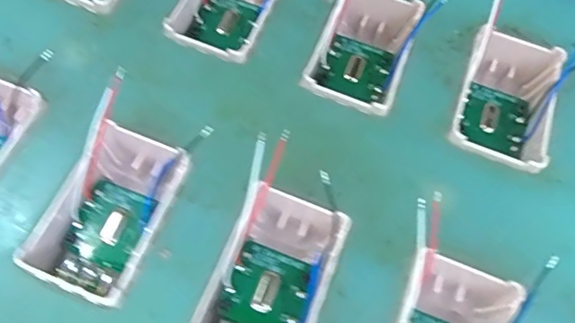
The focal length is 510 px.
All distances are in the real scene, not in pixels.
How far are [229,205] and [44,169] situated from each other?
0.036m

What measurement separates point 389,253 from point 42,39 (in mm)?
84

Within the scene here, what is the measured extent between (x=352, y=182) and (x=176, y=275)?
1.48 inches

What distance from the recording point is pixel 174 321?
8.5 centimetres

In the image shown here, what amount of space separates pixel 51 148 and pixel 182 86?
2.9 centimetres

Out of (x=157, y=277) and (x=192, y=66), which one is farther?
(x=192, y=66)

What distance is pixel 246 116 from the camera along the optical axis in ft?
0.341

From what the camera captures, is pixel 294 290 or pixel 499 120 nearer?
pixel 294 290

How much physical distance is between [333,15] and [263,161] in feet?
0.142

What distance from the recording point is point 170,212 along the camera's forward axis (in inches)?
3.67

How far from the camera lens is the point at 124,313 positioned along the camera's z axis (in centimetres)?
8.5

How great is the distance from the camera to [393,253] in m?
0.094

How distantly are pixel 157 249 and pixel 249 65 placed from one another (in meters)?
0.044

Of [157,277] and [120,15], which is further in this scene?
[120,15]

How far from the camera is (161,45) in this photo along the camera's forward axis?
109 millimetres

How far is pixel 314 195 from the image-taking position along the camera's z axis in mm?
98

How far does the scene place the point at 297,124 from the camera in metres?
0.105

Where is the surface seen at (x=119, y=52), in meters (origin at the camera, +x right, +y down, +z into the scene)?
(-0.036, -0.023, 0.107)

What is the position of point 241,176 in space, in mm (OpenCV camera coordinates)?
(-9, 3, 98)

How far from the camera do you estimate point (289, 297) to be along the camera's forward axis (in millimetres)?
97

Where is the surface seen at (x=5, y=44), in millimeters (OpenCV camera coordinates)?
(-60, -25, 105)
